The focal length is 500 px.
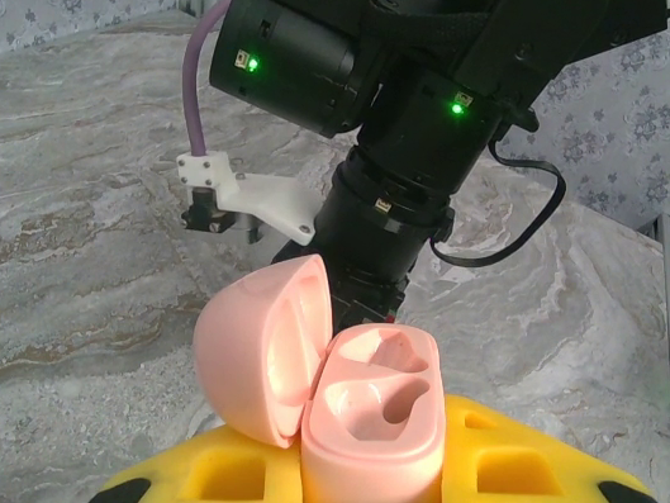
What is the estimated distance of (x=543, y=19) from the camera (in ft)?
0.53

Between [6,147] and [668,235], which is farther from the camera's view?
[668,235]

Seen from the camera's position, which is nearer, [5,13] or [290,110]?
[290,110]

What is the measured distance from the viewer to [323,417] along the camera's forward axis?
0.226 ft

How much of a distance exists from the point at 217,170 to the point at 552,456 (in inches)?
8.55

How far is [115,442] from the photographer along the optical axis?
0.920 ft

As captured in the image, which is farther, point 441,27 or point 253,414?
point 441,27

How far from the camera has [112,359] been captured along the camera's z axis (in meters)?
0.31

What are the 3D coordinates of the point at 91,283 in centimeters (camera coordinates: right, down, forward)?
(-16.6, 2.2, 35.0)

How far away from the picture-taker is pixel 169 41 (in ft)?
2.06

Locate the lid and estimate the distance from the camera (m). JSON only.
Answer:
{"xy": [265, 351], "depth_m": 0.064}

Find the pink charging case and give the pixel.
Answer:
[372, 439]

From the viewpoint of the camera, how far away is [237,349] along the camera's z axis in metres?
0.07

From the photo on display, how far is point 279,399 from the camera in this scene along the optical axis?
6.9 centimetres

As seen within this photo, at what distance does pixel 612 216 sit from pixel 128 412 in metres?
0.63

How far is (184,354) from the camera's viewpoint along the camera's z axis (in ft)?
1.07

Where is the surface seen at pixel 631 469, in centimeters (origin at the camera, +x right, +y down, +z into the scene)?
(20.9, 15.4, 33.8)

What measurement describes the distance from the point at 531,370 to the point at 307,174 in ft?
0.90

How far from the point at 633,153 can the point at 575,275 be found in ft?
0.76
